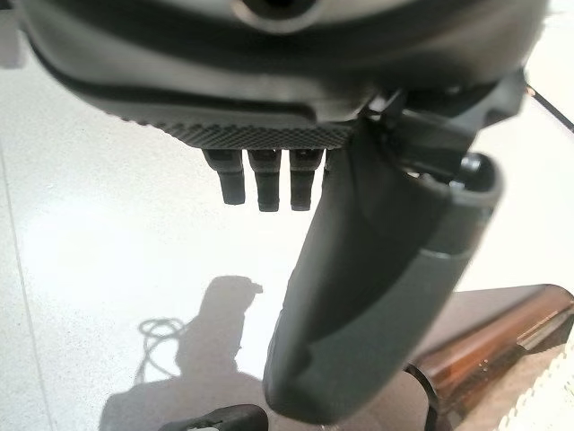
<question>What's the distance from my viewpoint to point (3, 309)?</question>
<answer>approximately 0.472 m</answer>
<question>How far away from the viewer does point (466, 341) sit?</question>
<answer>approximately 0.324 m</answer>
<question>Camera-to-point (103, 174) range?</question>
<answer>approximately 0.621 m</answer>
